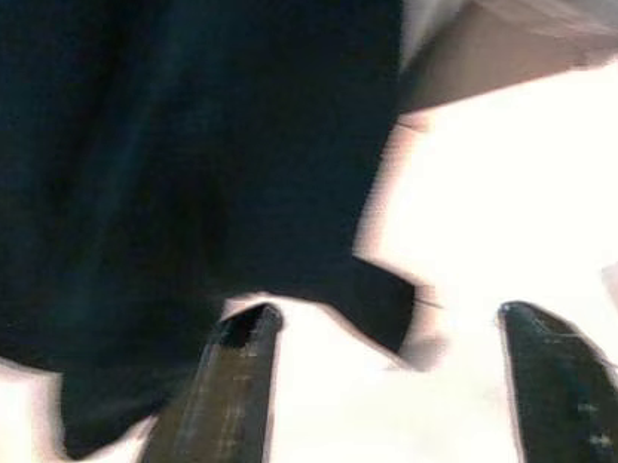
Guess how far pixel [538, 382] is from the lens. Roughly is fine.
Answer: About 8 cm from the camera.
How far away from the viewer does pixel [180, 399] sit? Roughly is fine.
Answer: Around 8 cm.
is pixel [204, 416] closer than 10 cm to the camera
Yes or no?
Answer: Yes
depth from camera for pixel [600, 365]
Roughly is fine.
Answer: I'd estimate 8 cm.
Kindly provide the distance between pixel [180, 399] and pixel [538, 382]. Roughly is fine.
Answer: I get 5 cm.
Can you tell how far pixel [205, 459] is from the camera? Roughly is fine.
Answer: The camera is 7 cm from pixel [205, 459].
